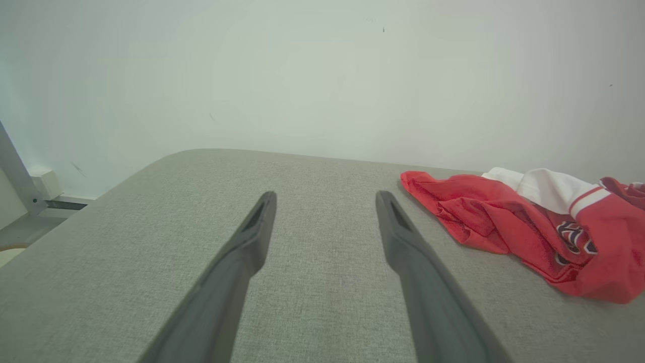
Input: Camera distance of the garment seen at (503, 221)? Answer in a sentence.
Output: Seen from the camera, the garment seen at (503, 221) lies at a depth of 266mm.
Input: depth of the surface at (477, 140)
Answer in a sentence.
Output: The depth of the surface at (477, 140) is 616mm.
Input: Measure how far the garment seen at (503, 221) and the surface at (275, 63) are from each other. Answer in a sentence.
Output: A string stretched from the garment seen at (503, 221) to the surface at (275, 63) would measure 537mm.
Input: Pick the nearer of the surface at (332, 100) and the surface at (131, 254). Answer in a sentence.
Output: The nearer to the camera, of the surface at (332, 100) and the surface at (131, 254), is the surface at (131, 254).
Input: The surface at (275, 63) and the surface at (572, 220): which of them is farther from the lens? Answer in a sentence.
Output: Seen from the camera, of the surface at (275, 63) and the surface at (572, 220) the further one is the surface at (275, 63).
Input: camera to the surface at (244, 333) distance pls
Answer in a sentence.
Output: The distance between the lens and the surface at (244, 333) is 185mm.
Input: Now find how far the surface at (244, 333) is from the surface at (539, 228). Answer in a sentence.
Output: The real-world distance between the surface at (539, 228) and the surface at (244, 333) is approximately 310mm.
Input: distance camera the surface at (539, 228)
Answer in a sentence.
Output: The scene depth at the surface at (539, 228) is 252mm.
